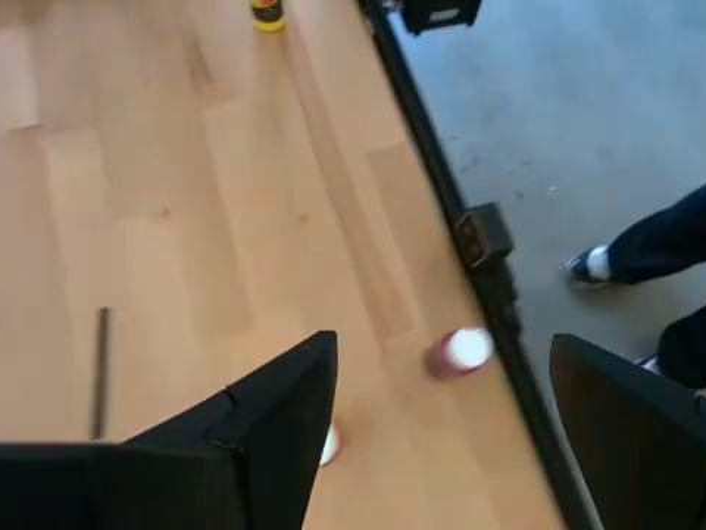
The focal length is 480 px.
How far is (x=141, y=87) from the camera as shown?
1.589 feet

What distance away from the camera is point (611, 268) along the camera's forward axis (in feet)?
3.983

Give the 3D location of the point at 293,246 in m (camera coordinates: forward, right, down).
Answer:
(0.438, -0.053, -0.017)

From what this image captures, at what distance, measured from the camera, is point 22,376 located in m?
0.398

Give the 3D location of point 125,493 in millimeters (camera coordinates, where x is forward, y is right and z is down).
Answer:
(40, -18, 18)

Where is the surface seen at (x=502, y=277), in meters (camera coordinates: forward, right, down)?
(0.395, 0.127, 0.011)

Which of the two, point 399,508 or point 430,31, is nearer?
point 399,508

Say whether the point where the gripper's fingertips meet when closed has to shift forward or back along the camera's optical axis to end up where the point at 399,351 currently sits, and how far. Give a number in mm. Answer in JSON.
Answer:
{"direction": "forward", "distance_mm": 304}

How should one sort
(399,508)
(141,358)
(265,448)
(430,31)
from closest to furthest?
(265,448) < (399,508) < (141,358) < (430,31)

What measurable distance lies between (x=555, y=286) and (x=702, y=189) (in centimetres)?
45.1

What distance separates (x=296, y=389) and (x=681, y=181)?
69.29 inches

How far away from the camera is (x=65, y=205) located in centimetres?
44.4

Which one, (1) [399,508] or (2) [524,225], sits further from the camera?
(2) [524,225]

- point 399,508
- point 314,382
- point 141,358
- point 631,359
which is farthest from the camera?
point 631,359

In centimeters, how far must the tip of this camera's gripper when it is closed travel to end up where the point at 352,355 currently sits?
30.8

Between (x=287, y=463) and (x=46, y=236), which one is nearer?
(x=287, y=463)

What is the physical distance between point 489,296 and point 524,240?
101.3cm

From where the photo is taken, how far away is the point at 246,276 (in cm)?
42.9

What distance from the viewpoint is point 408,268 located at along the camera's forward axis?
0.436 meters

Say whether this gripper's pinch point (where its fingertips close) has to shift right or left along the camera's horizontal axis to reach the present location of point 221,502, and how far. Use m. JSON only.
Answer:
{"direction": "left", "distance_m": 0.036}

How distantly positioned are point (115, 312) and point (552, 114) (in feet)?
4.859

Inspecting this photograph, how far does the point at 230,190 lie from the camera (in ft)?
1.488

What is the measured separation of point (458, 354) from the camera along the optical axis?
12.34 inches

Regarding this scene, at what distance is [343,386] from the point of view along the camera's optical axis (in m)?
0.401

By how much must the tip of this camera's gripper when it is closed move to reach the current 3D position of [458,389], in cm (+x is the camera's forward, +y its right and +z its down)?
(29.6, 7.1, 8.7)

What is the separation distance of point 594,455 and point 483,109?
1556 mm

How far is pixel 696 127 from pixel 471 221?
1.609m
